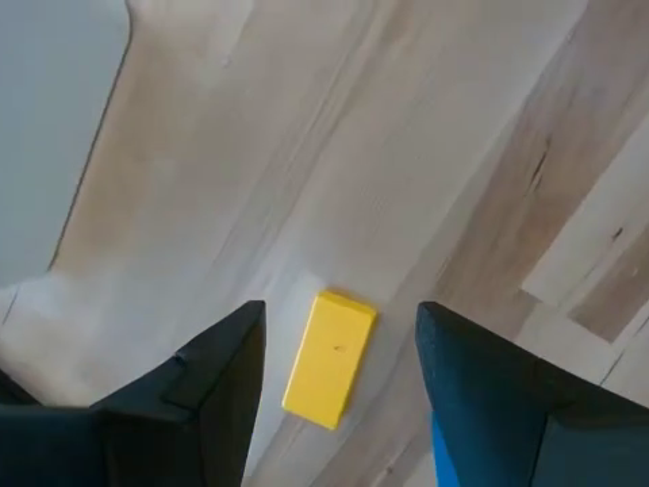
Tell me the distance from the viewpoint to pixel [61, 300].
10.3 inches

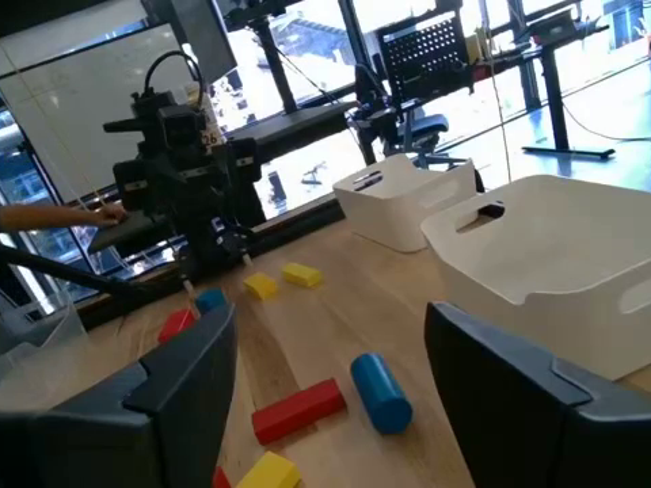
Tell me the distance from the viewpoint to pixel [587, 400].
2.5 inches

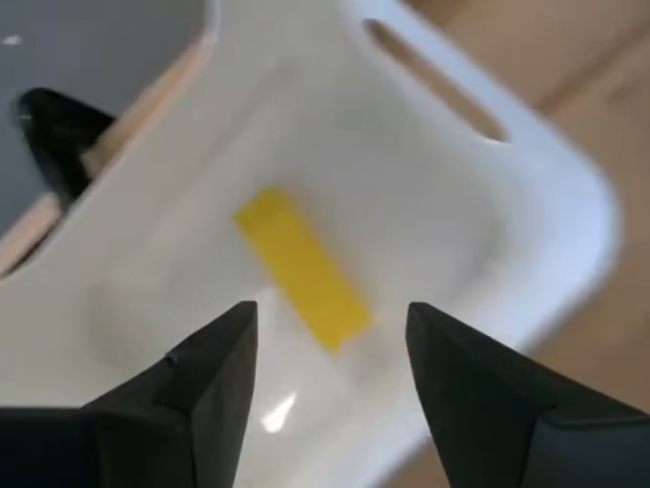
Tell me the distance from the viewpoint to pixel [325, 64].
7.6 inches

